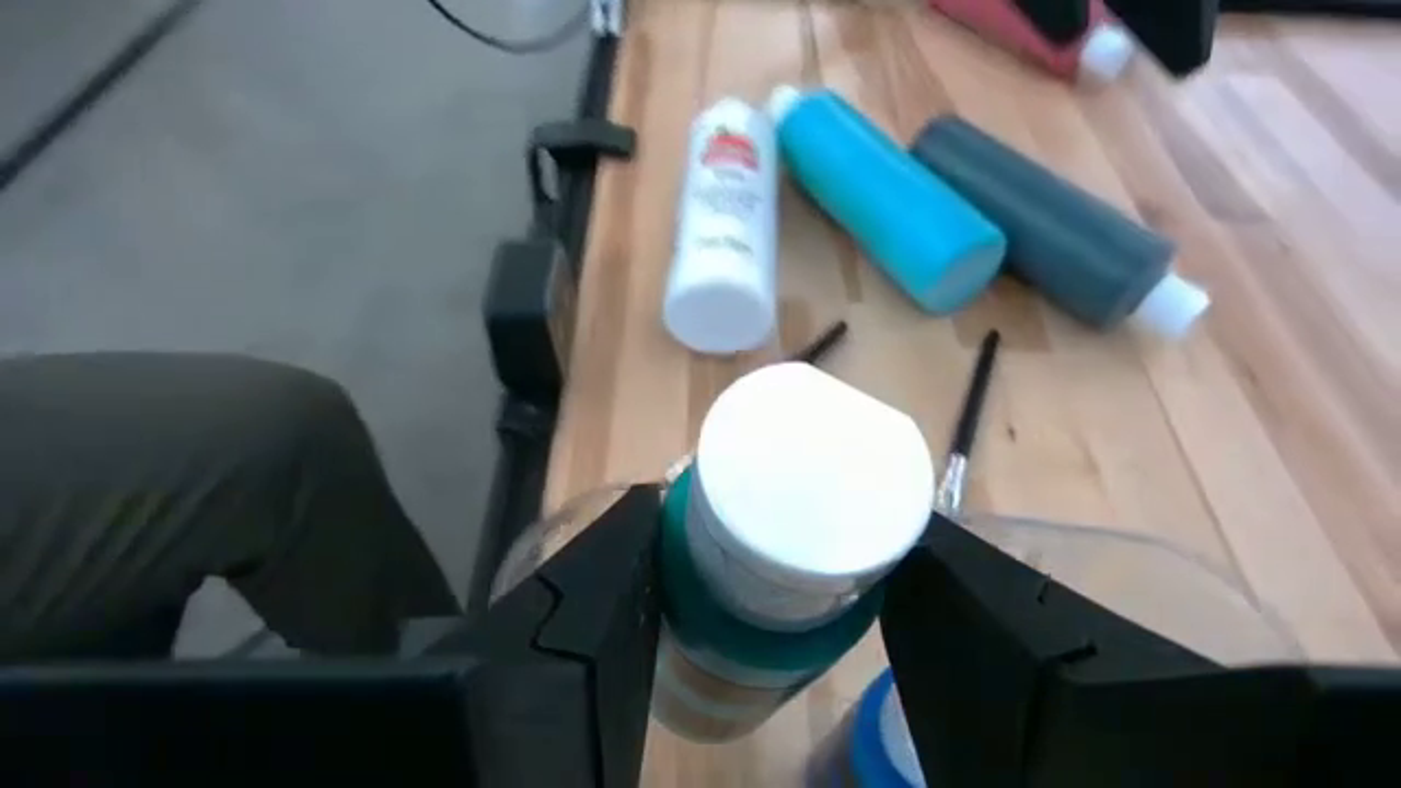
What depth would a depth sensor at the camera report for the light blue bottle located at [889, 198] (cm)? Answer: 34 cm
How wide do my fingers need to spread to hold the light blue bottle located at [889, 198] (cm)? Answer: 5 cm
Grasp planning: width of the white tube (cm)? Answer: 4 cm
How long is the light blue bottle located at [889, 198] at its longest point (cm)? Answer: 14 cm
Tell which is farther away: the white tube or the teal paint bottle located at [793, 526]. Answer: The white tube
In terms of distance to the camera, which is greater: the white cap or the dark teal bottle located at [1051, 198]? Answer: The dark teal bottle
